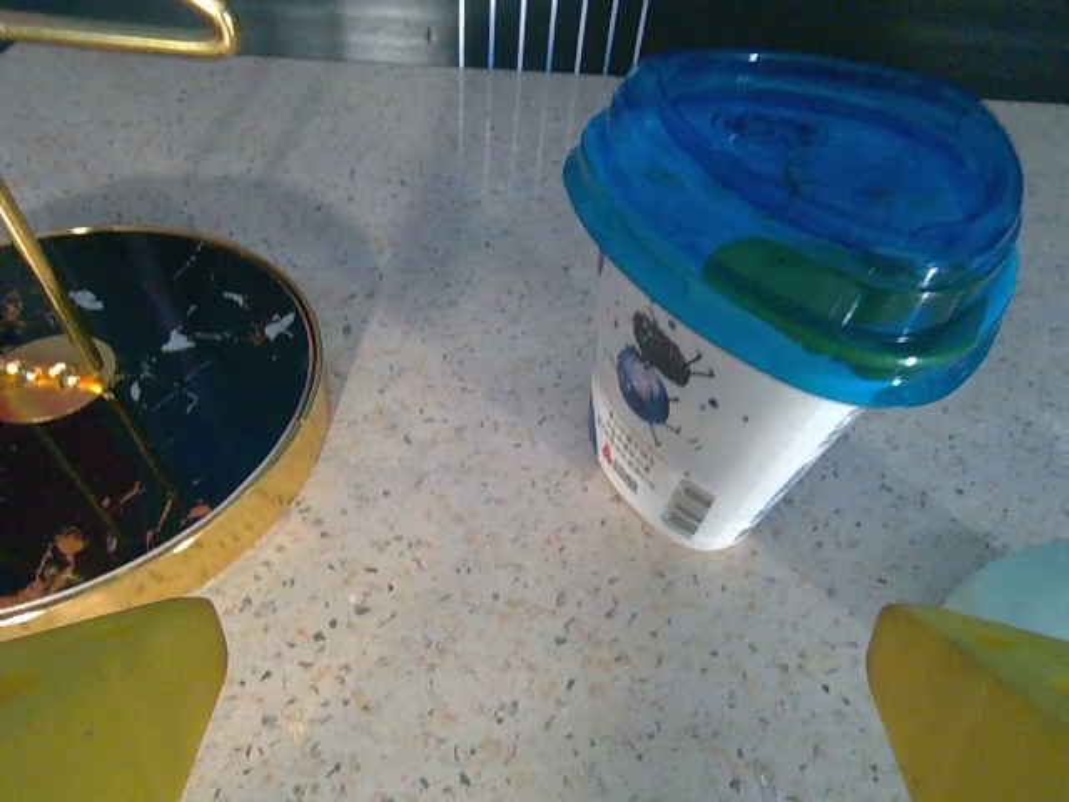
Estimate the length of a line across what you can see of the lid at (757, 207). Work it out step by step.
Physical size ≈ 9.4 cm
Endpoints: (568, 160), (1014, 272)
Size in the image = sqrt((1014 - 568)^2 + (272 - 160)^2) = 460 px
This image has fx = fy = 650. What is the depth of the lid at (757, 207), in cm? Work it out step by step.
Distance from the camera = focal length * physical size / size in the image = 650 * 9.4 / 460 = 13.3 cm
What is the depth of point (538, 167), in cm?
33.4
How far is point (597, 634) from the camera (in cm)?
17.4
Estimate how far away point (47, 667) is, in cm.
6.8
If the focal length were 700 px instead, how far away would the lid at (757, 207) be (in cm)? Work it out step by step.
Distance from the camera = focal length * physical size / size in the image = 700 * 9.4 / 460 = 14.3 cm
